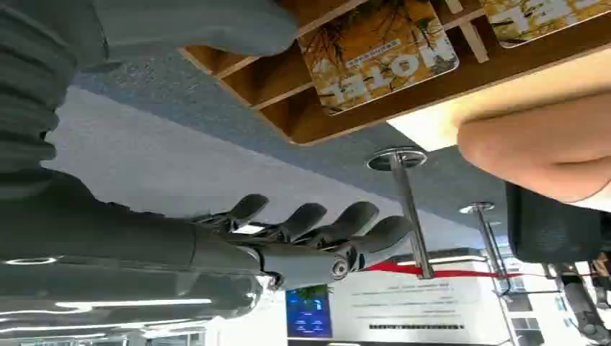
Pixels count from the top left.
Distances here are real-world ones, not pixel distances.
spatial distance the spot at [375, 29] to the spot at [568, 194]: 0.406 meters
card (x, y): [378, 50]
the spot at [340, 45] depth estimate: 0.135 meters
